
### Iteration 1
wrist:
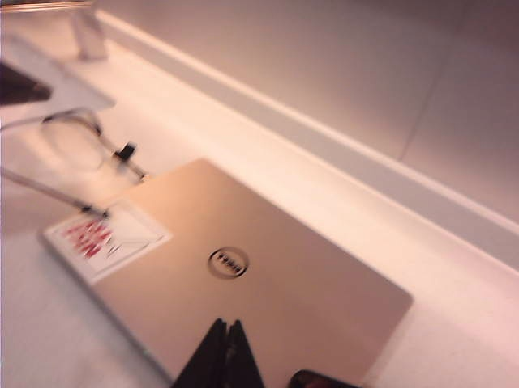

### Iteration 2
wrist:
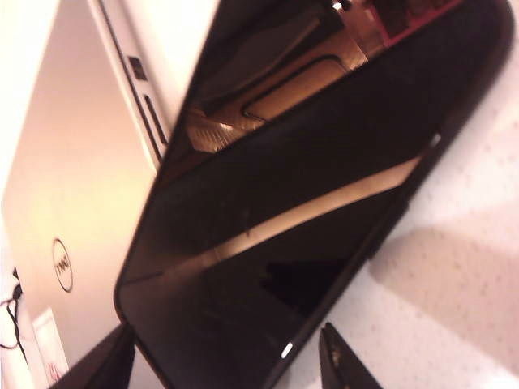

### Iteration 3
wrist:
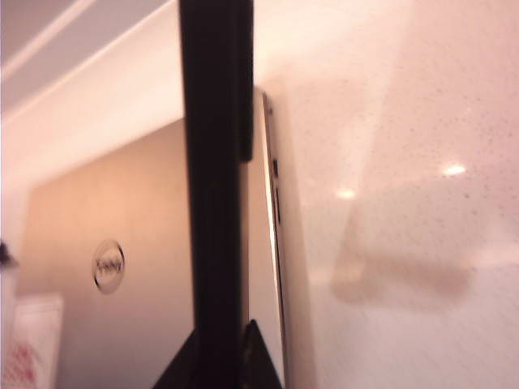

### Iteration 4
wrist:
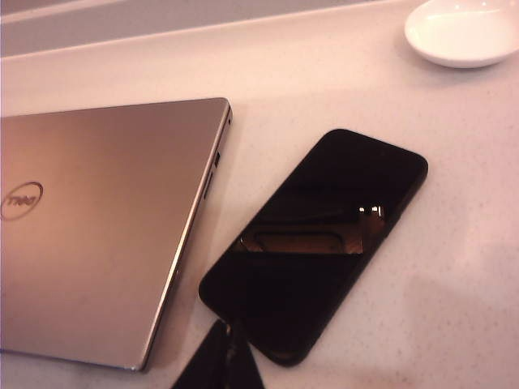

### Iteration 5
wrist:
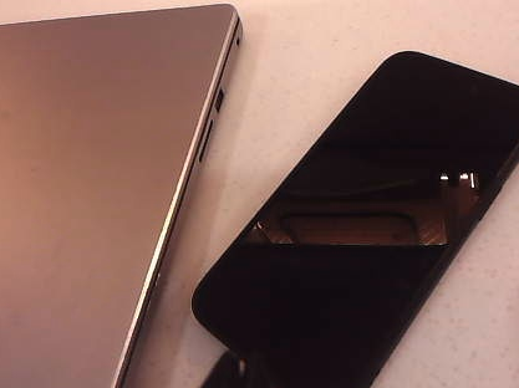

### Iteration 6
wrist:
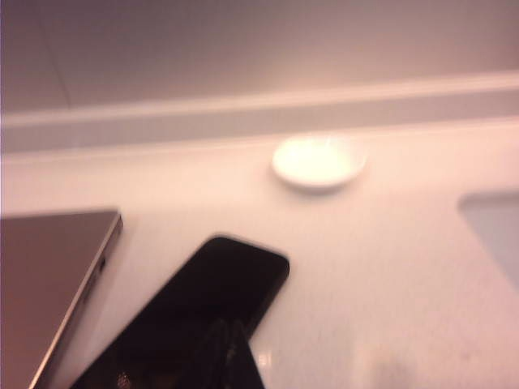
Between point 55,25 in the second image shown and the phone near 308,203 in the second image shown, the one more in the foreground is the phone near 308,203 in the second image shown.
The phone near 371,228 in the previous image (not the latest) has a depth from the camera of 23.1 centimeters.
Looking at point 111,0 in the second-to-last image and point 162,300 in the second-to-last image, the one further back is point 111,0 in the second-to-last image.
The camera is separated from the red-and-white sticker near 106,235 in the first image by 38.3 centimeters.
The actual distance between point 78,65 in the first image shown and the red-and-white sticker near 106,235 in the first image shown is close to 50.1 centimeters.
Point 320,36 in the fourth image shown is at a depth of 38.9 centimeters.
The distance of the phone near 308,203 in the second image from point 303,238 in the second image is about 1.1 centimeters.
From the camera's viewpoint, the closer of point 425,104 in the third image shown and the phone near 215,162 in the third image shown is the phone near 215,162 in the third image shown.
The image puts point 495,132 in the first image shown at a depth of 43.4 centimeters.
